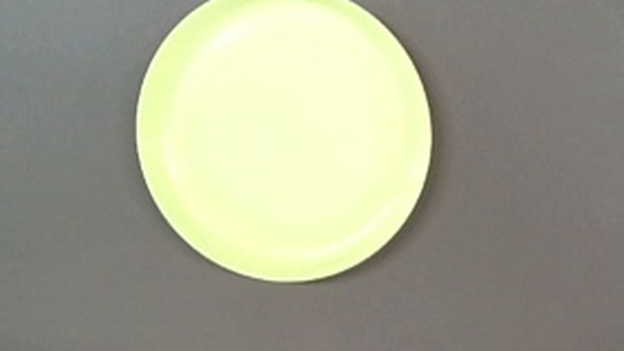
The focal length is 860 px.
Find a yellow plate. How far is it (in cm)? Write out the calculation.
Pixel: (283, 129)
Endpoints: (178, 26), (389, 237)
Apparent size = √((389 - 178)² + (237 - 26)²) = 298 px
Actual size ≈ 18.4 cm
Distance = focal length × actual size / apparent size = 860 × 18.4 / 298 = 53.1 cm
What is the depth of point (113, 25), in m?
0.53
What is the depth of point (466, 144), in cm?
54.5
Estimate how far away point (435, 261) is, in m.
0.56
